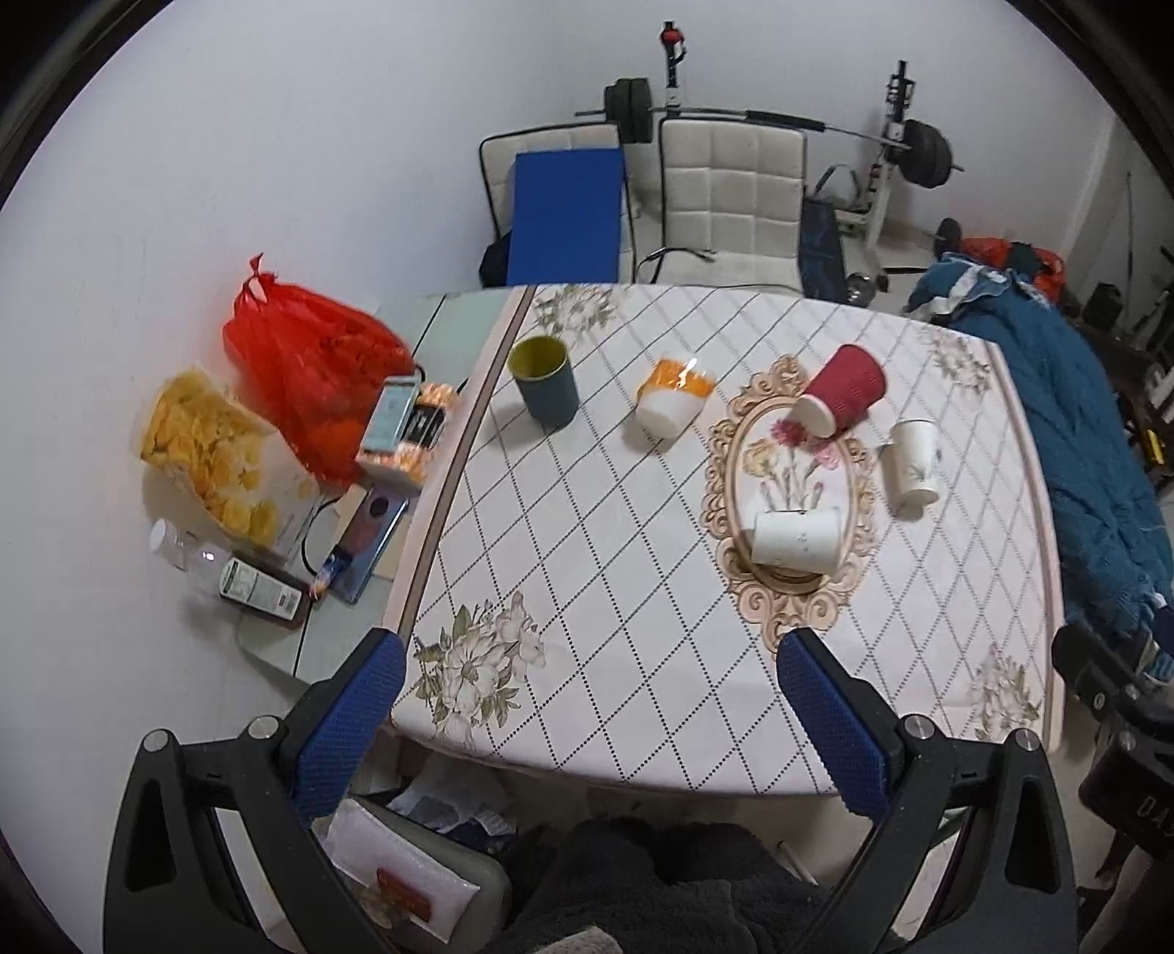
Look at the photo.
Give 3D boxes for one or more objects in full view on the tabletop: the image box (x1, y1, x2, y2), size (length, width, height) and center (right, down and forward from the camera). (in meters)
1. white paper cup: [751, 508, 842, 575]; [0.087, 0.054, 0.068]; [0.204, 0.067, 0.414] m
2. white paper cup: [890, 420, 941, 508]; [0.092, 0.055, 0.067]; [0.382, -0.016, 0.430] m
3. dark red cup: [791, 344, 887, 438]; [0.107, 0.076, 0.080]; [0.306, -0.098, 0.481] m
4. orange and white cup: [635, 356, 716, 440]; [0.144, 0.066, 0.074]; [0.117, -0.108, 0.522] m
5. dark green cup: [508, 335, 580, 431]; [0.072, 0.065, 0.100]; [-0.047, -0.110, 0.537] m

